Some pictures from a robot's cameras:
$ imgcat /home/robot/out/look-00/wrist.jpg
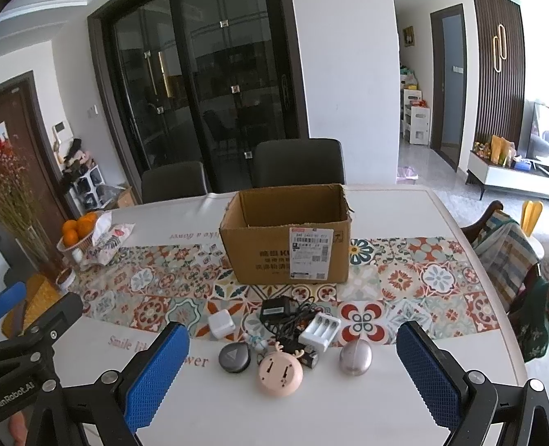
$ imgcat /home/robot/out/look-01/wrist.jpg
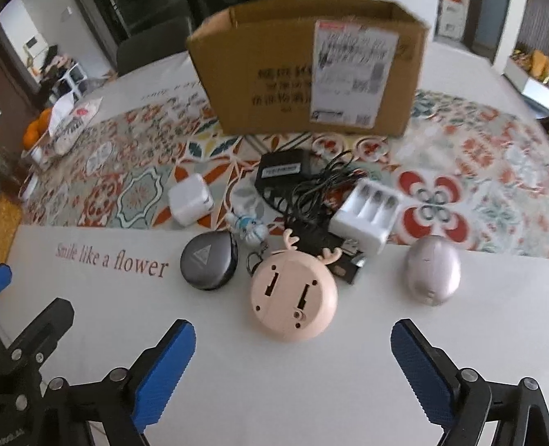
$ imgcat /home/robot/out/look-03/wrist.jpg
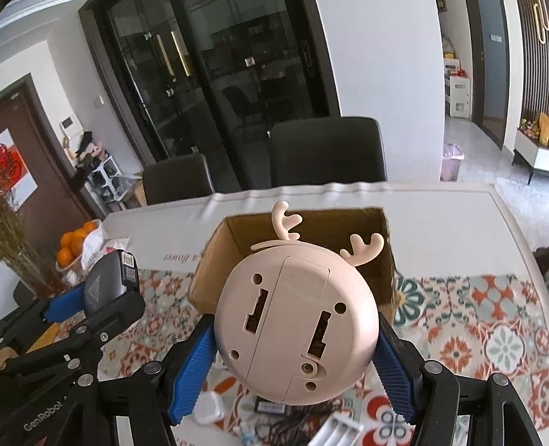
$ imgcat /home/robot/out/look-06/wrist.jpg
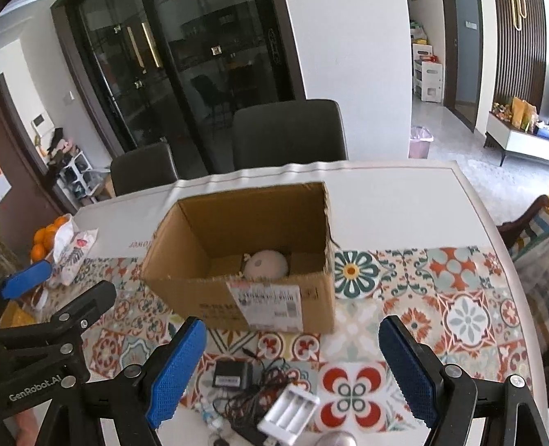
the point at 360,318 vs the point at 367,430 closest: The point at 367,430.
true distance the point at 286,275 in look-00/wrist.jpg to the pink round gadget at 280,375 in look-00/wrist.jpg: 0.208 m.
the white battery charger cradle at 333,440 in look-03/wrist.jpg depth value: 0.213 m.
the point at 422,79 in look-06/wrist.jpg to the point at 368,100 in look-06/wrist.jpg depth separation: 1.343 m.
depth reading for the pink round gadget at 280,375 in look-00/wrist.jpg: 0.320 m.
